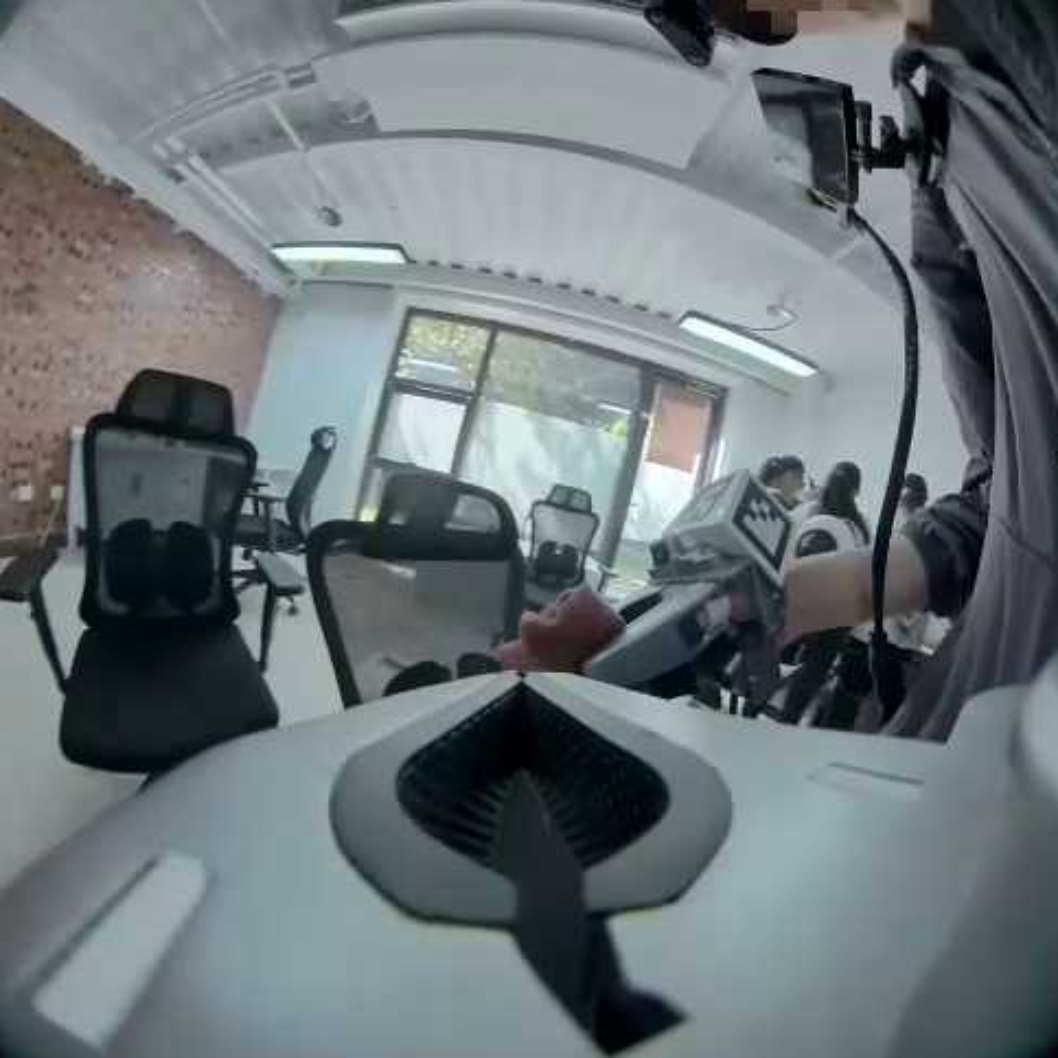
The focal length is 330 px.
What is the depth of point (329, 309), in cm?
292.0
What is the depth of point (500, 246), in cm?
233.7
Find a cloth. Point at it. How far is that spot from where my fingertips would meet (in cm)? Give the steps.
Where the fingertips would meet: at (542, 666), depth ≈ 11.0 cm
Cloth: at (566, 627), depth ≈ 18.7 cm
Ahead = object depth - fingertip depth = 18.7 - 11.0 = 7.7 cm
Right of the fingertips ≈ 1.9 cm
Down from the fingertips ≈ 1.3 cm
Distance = √(ahead² + right² + down²) = √(7.7² + 1.9² + 1.3²) = 8.0 cm
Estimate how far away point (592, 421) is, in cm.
328.0
